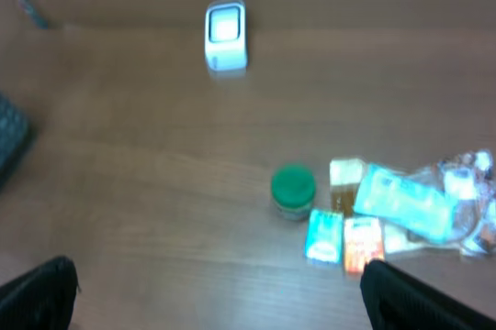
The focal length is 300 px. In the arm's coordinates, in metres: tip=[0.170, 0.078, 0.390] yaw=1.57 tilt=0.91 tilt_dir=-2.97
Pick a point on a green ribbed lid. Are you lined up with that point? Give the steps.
Green ribbed lid: at (292, 181)
Spot straight below the gripper: (281, 303)
Error right in the picture ~ 0.032 m
Error up in the picture ~ 0.162 m
Picture right, in the arm's axes = (cos(yaw), sin(yaw)) = (cos(1.57), sin(1.57)) = (0.001, 1.000)
Picture up, in the arm's axes = (-sin(yaw), cos(yaw)) = (-1.000, 0.001)
Move = error right * picture right + error up * picture up = 0.032 * (0.001, 1.000) + 0.162 * (-1.000, 0.001) = (-0.162, 0.032) m
New position = tip + move = (0.170, 0.078) + (-0.162, 0.032) = (0.008, 0.110) m
Distance to move = sqrt((-0.162)**2 + 0.032**2) = 0.165 m
Lined up (within 0.02 m)? 0.165 >= 0.02, so no
